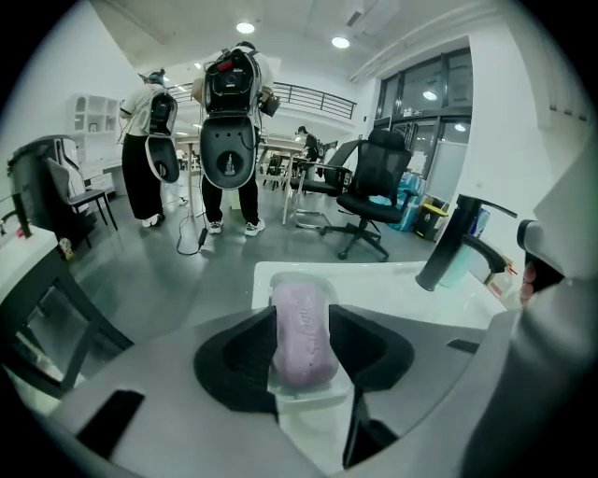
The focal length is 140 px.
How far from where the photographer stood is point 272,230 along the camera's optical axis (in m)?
1.28

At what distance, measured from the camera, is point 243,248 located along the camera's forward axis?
0.98 meters

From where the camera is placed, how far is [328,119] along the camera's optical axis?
4.00m

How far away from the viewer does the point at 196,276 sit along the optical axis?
2.269ft

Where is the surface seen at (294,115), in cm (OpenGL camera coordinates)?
(-17.7, 407.5, -377.4)

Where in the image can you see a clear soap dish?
(297, 277)

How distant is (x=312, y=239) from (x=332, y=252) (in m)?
0.23

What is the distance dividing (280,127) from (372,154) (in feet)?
17.37

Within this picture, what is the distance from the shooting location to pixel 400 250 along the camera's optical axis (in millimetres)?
1345

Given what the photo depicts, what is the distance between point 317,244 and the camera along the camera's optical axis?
1204mm

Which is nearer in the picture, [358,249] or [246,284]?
[246,284]

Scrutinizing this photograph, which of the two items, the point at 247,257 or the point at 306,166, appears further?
the point at 306,166

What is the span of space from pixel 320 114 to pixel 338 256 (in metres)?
5.15

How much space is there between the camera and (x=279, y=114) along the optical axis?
369.2cm

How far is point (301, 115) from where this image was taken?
380.0 cm

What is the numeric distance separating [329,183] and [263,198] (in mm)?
1097

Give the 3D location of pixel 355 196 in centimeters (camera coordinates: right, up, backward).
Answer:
(47.8, 36.2, -114.3)

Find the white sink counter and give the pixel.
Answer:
(391, 279)

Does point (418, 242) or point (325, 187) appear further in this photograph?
point (418, 242)
